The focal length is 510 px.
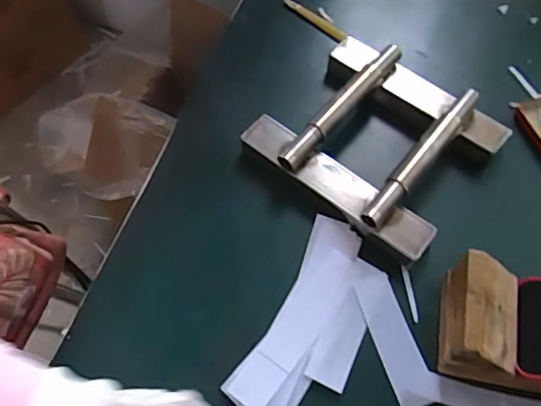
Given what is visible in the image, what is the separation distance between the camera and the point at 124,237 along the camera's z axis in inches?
18.54

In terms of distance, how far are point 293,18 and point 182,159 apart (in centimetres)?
22.2

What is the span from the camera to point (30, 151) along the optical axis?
1334 millimetres

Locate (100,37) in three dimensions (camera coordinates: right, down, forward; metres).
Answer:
(-0.500, -0.487, 1.493)

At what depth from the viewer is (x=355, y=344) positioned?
1.370 feet

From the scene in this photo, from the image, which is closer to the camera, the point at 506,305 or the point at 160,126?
the point at 506,305

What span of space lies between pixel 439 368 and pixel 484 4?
0.442m

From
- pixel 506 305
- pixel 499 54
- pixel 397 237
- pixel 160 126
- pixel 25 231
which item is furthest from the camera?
pixel 160 126

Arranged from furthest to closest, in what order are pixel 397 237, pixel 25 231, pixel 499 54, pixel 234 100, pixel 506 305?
pixel 25 231, pixel 499 54, pixel 234 100, pixel 397 237, pixel 506 305

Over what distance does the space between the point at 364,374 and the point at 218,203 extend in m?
0.203

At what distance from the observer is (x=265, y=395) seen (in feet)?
1.290

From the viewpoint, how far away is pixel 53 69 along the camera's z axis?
130.7cm

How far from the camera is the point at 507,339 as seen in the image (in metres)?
0.381

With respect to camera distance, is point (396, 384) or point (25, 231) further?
point (25, 231)

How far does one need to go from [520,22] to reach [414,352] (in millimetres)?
422

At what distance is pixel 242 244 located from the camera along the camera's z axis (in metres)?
0.469

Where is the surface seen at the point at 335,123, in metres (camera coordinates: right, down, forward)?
(0.062, -0.076, 0.485)

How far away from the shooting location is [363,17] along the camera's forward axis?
0.619 meters

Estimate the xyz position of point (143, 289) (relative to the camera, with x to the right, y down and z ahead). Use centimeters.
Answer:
(-11.2, 7.7, 44.7)

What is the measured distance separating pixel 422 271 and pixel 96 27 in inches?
52.62

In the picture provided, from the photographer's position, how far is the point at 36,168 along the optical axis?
4.284 feet

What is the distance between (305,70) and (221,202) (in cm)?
17.5

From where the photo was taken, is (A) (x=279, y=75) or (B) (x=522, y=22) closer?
(A) (x=279, y=75)
